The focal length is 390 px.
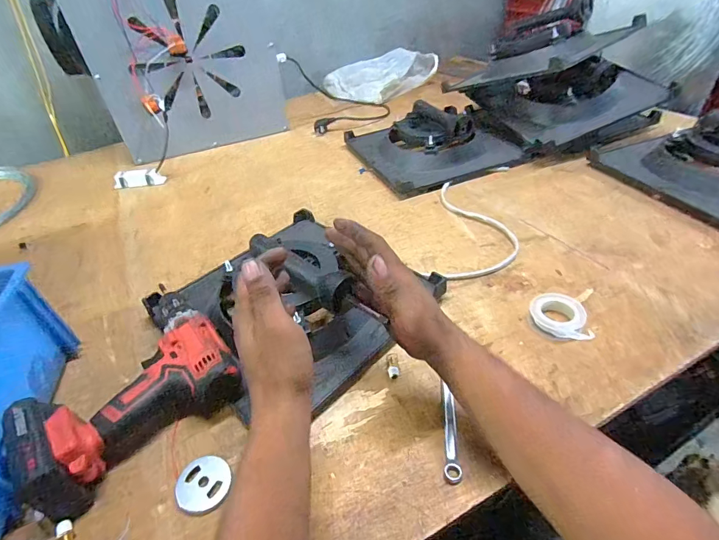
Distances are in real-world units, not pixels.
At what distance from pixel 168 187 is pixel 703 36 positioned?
1.198 m

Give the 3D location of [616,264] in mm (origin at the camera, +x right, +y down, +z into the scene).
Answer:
(359, -7, 562)

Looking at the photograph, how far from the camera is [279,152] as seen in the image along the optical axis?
3.215 ft

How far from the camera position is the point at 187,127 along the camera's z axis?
0.964 meters

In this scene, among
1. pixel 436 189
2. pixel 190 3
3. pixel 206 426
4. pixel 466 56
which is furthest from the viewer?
pixel 466 56

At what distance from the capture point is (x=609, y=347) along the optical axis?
46.3 centimetres

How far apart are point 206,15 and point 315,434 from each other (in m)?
0.903

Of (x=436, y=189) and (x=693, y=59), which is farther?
(x=693, y=59)

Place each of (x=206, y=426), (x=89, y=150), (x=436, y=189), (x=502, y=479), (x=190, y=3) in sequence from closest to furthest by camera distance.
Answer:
(x=502, y=479) < (x=206, y=426) < (x=436, y=189) < (x=190, y=3) < (x=89, y=150)

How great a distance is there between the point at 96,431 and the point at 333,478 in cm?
23.4

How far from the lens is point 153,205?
0.816 m

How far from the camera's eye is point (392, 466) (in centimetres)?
37.3

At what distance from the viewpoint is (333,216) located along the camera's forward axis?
69.9cm

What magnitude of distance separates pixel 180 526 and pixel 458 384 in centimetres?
27.7

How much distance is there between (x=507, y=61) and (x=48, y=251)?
39.72 inches

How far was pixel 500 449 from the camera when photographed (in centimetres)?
33.5

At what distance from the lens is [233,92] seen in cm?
97.7

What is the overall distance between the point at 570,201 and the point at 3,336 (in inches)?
32.45

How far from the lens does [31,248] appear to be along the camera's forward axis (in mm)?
708

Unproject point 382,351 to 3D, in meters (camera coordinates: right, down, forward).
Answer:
(0.027, 0.097, 0.464)

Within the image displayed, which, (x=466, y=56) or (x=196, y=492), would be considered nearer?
(x=196, y=492)

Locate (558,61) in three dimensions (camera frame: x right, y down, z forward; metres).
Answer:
(0.379, -0.395, 0.771)

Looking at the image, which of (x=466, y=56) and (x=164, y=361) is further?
(x=466, y=56)
